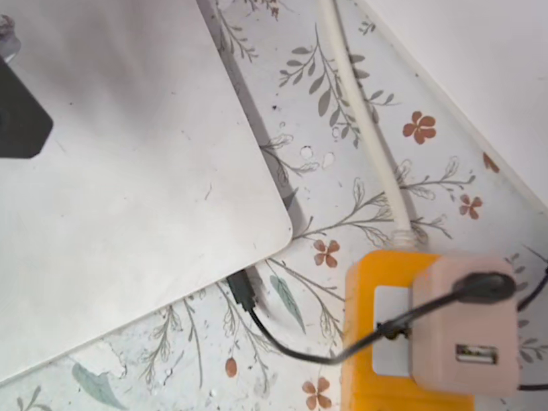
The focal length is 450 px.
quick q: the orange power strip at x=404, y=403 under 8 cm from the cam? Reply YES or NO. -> NO
